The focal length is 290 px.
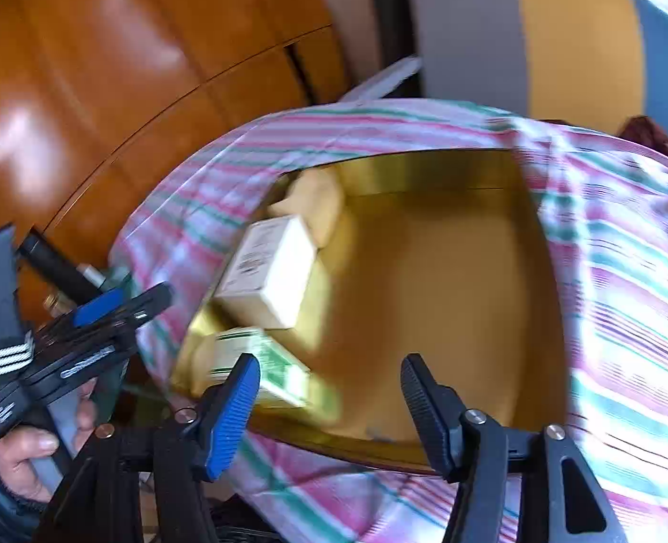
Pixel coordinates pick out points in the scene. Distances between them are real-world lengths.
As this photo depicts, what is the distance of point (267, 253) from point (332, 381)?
121 mm

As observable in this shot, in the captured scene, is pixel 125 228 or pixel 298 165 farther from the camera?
pixel 125 228

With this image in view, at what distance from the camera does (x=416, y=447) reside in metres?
0.163

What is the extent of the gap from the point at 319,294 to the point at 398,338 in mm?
87

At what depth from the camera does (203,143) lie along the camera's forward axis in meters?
0.829

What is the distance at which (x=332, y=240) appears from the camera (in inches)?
12.19

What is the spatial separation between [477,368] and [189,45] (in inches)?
42.07

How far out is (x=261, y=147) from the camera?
564 mm

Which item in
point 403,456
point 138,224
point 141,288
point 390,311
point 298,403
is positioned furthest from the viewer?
point 138,224

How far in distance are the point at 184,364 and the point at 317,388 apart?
112 millimetres

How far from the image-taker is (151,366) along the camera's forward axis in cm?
29.0

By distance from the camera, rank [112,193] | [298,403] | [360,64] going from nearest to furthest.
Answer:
1. [298,403]
2. [112,193]
3. [360,64]

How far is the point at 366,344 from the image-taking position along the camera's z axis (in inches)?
8.89

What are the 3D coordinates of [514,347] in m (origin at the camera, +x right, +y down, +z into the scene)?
(0.133, 0.055, 0.180)

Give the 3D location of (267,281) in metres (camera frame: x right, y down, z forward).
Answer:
(-0.052, 0.008, 0.224)

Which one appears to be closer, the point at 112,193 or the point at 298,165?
the point at 298,165

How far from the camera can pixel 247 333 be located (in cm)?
16.7

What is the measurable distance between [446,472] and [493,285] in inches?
7.51

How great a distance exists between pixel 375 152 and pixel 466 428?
39.9 cm

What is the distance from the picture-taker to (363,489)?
0.497 feet

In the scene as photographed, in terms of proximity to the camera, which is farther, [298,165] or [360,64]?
[360,64]

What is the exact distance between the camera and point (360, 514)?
140 millimetres

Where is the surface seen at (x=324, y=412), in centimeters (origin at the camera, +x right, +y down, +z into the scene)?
(-0.7, 10.5, 20.0)
